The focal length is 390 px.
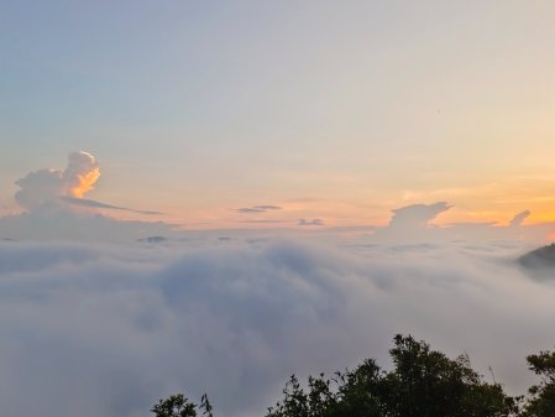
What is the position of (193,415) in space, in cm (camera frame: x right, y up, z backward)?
(-667, -1626, -3047)

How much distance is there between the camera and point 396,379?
126 feet

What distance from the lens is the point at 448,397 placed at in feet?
123

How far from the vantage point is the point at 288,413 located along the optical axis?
114 feet

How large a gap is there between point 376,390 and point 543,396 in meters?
13.3

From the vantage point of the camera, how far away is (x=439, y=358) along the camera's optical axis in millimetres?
38915

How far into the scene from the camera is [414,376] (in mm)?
37931

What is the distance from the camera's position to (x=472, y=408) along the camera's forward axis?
3444cm

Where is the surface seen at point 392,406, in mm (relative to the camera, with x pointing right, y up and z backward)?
(10755, -18651, -37671)

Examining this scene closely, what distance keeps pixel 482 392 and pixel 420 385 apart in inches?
202

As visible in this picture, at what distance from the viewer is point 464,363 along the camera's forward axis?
42519 millimetres

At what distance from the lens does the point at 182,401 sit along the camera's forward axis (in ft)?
102

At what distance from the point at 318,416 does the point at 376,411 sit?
5466 mm

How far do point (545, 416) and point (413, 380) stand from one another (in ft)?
34.1

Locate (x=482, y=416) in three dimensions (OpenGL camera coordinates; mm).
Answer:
(17118, -17412, -33973)

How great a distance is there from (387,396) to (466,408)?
6.67 meters

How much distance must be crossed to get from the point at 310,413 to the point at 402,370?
32.9 ft

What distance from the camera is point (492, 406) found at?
110ft
